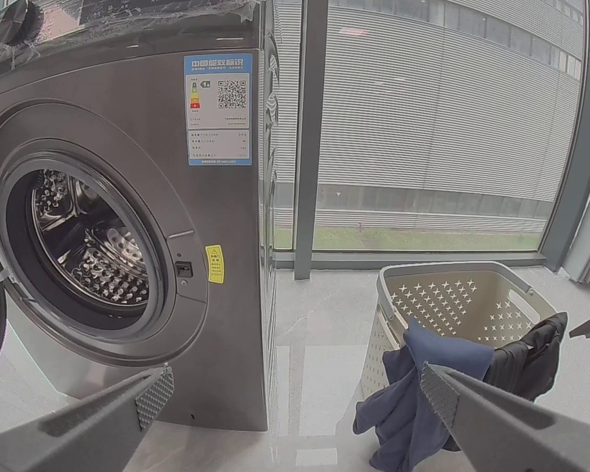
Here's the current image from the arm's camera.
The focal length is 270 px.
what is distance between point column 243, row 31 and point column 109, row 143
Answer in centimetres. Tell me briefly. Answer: From point column 243, row 31 to point column 109, row 143 it is 18.8 cm.
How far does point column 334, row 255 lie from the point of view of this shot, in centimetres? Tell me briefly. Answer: In this image, the depth of point column 334, row 255 is roughly 119.7 cm.
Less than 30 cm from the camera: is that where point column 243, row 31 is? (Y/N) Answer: Y
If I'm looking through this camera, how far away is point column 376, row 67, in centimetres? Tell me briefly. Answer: Point column 376, row 67 is at a depth of 89.0 cm.
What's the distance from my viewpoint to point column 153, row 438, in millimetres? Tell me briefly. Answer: The z-distance from the camera to point column 153, row 438 is 494 mm.
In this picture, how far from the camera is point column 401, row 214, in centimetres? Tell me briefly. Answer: The camera sees point column 401, row 214 at a depth of 117.8 cm.
